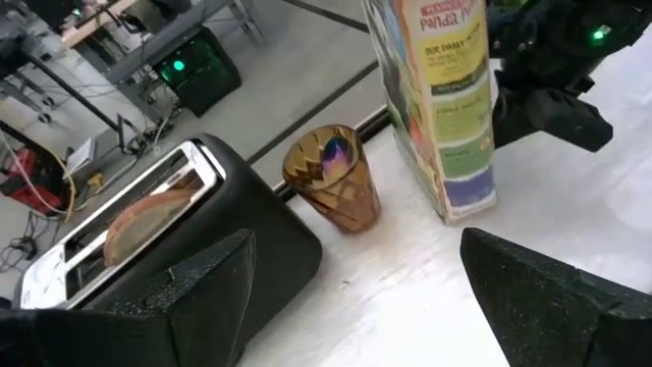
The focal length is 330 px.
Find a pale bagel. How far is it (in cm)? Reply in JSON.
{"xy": [144, 218], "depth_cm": 26.1}
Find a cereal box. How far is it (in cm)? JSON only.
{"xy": [464, 173], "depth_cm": 29.1}
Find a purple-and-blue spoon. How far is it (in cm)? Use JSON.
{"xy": [335, 156], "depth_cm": 33.9}
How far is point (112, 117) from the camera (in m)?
2.816
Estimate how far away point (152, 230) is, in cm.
26.4
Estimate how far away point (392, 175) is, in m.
0.438
